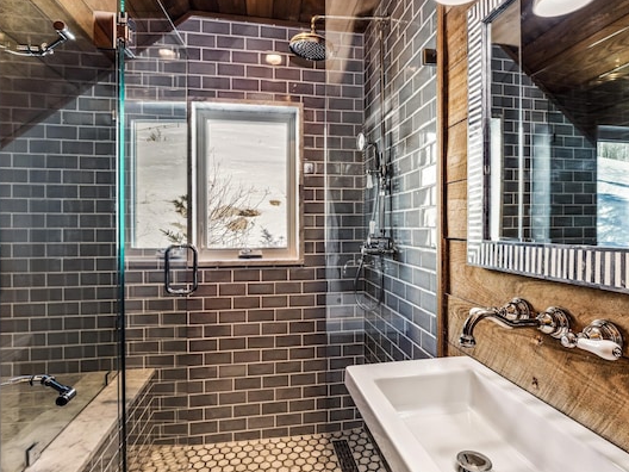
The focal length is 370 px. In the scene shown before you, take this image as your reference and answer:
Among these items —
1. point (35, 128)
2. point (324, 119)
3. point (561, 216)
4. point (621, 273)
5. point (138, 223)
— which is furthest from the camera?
point (324, 119)

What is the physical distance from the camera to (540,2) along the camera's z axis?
98 cm

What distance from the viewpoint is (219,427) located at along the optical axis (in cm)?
248

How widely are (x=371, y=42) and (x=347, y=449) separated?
2330mm

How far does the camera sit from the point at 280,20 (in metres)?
2.49

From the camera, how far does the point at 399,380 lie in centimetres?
113

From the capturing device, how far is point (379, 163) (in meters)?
2.06

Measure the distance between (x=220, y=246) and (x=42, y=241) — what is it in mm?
1136

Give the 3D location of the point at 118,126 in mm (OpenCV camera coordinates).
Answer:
(-898, -501, 1738)

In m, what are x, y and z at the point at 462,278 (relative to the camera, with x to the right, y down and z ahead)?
(0.54, 0.15, 1.35)

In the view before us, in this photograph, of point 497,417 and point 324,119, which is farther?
point 324,119

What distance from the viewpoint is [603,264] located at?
747mm

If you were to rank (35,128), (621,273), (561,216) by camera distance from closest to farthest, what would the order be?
(621,273) → (561,216) → (35,128)

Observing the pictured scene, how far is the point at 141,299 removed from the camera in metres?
1.94

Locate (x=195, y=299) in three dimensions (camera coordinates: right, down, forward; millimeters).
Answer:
(-771, 415, 2474)

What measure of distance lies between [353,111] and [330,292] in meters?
1.11

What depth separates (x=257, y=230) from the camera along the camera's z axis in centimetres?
258

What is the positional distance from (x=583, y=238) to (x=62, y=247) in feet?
6.06

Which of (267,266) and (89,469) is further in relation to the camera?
(267,266)

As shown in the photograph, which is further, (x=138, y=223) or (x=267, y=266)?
(x=267, y=266)

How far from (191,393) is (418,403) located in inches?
71.3

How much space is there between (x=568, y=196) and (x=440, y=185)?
59 cm

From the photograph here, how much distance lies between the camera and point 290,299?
8.32ft
